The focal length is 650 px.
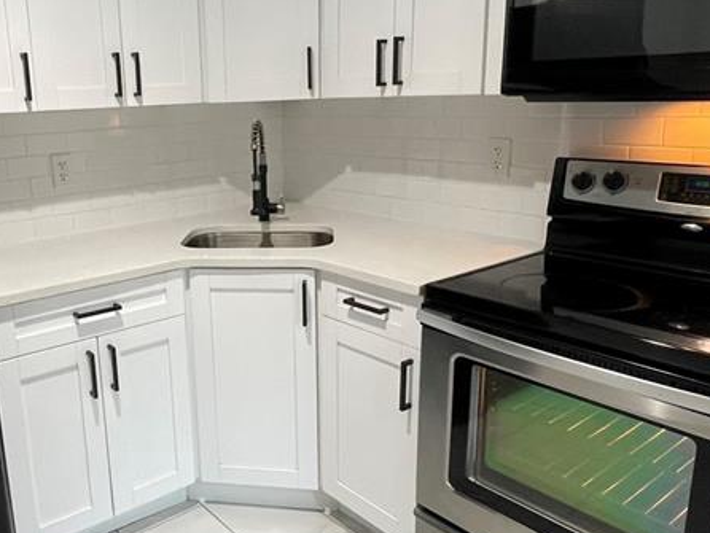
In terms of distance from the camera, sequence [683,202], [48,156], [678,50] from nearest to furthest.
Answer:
[678,50] → [683,202] → [48,156]

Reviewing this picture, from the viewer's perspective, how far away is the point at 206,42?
230 cm

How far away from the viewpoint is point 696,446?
4.54 feet

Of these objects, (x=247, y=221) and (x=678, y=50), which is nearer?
(x=678, y=50)

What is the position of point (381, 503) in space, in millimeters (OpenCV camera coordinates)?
(51, 717, 2059)

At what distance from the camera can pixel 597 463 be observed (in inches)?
61.6

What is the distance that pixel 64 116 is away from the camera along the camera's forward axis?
225 cm

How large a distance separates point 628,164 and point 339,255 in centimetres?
81

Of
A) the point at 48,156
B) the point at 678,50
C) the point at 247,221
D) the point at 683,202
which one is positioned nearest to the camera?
the point at 678,50

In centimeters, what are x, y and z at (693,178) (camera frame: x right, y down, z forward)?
(80, -22, 182)

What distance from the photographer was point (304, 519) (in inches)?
90.1

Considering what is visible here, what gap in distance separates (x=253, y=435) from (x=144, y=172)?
1.13 meters

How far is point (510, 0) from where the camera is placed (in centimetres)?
177

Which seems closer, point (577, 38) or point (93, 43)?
point (577, 38)

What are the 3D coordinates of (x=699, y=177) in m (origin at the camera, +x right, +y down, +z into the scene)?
(0.81, -0.22, 1.81)

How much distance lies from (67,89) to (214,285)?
0.81 metres

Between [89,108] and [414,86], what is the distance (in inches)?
43.7

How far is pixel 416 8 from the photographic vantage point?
2.04 m

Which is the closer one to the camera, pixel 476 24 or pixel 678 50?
pixel 678 50

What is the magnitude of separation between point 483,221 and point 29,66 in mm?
1584

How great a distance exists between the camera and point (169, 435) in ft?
6.98

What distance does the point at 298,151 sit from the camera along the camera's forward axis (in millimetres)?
2920

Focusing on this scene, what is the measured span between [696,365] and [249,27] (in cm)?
172
